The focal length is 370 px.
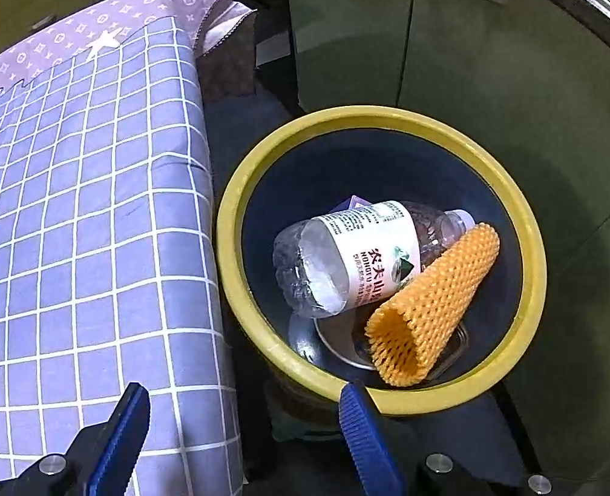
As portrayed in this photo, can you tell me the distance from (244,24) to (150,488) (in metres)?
0.467

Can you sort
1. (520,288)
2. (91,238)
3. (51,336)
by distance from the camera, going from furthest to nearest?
(520,288) → (91,238) → (51,336)

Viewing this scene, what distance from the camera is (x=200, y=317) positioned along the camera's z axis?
17.0cm

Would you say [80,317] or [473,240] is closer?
[80,317]

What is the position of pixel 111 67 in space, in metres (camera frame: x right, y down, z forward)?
(-0.156, -0.162, 0.264)

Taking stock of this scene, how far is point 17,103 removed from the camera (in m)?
0.259

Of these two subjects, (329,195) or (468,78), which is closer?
(329,195)

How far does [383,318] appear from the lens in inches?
8.02

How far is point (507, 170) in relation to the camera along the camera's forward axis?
485 millimetres

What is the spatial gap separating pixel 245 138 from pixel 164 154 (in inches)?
37.71

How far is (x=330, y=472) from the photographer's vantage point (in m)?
0.708

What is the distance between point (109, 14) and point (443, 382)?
434 millimetres

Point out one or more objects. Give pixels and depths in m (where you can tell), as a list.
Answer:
- yellow-rimmed bin [528,238]: 0.234 m
- clear plastic water bottle [353,263]
- orange foam net sleeve [431,306]

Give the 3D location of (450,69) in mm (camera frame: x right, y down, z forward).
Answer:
(225, -269, 485)

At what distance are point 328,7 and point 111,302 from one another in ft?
2.424

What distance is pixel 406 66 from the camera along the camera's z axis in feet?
1.874

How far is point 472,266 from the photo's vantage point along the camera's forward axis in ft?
0.770

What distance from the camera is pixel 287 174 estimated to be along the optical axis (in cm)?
28.8
